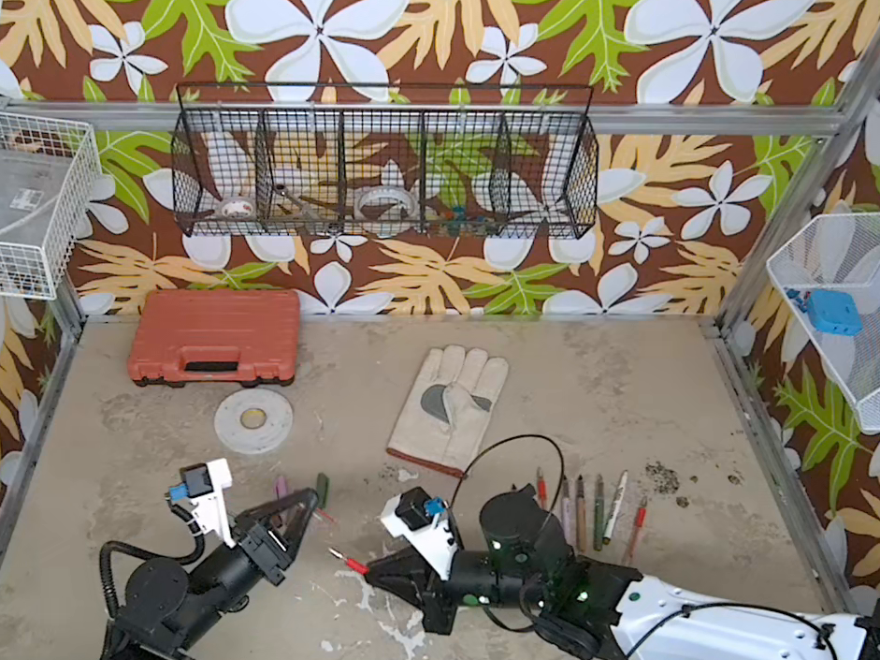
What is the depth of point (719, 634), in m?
0.524
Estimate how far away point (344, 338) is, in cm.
121.3
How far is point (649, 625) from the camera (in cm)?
56.3
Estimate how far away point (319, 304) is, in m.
1.242
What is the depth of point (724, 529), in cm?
97.4
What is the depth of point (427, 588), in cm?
68.2
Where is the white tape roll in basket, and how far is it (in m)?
(391, 206), 1.092 m
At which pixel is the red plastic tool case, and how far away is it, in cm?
(248, 337), 116.1 cm
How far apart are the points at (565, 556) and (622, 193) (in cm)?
66.6
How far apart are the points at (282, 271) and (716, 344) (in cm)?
78.6
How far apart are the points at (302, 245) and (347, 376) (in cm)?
23.2
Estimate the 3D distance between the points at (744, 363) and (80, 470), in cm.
114.0
